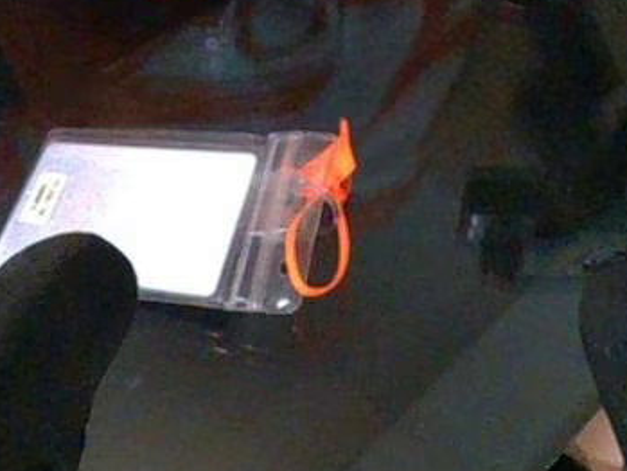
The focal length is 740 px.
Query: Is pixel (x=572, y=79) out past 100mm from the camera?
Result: yes
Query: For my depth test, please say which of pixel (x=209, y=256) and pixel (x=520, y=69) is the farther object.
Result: pixel (x=520, y=69)
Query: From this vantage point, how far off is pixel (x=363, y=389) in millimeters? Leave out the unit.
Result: 193
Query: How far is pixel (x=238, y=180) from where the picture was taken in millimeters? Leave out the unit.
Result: 219
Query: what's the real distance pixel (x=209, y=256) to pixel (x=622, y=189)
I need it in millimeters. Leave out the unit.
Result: 123
